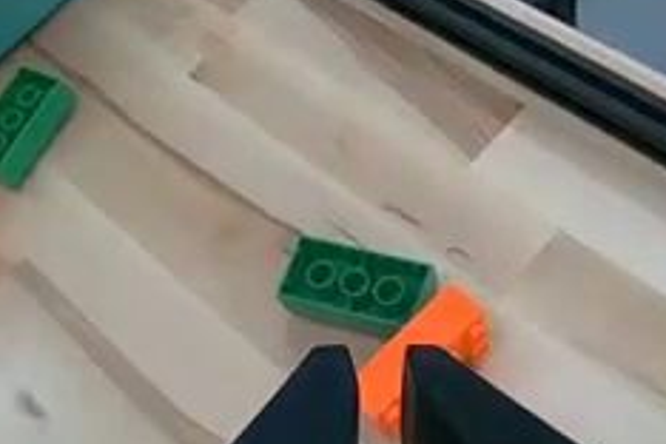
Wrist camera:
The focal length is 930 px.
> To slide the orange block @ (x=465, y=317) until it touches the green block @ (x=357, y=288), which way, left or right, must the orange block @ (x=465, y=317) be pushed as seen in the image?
left
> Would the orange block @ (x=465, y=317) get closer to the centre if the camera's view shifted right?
yes
